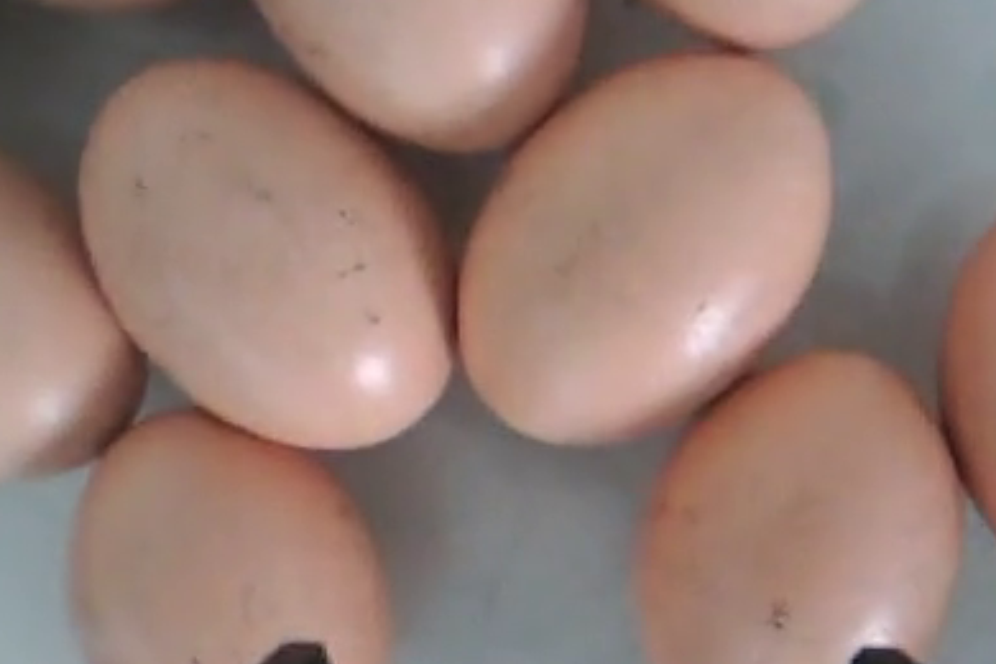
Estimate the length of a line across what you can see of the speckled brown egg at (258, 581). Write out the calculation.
Real span ≈ 4.0 cm
Endpoints: (72, 579), (383, 583)
Apparent span = sqrt((383 - 72)^2 + (583 - 579)^2) = 311 px
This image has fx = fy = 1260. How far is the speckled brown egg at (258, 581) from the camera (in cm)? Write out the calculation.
Distance from the camera = focal length * real span / apparent span = 1260 * 4.0 / 311 = 16.2 cm
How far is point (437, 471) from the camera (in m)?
0.20
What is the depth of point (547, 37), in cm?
15.3
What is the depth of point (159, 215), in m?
0.15
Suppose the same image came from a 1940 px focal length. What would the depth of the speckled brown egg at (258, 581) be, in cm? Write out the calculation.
Distance from the camera = focal length * real span / apparent span = 1940 * 4.0 / 311 = 25.0 cm
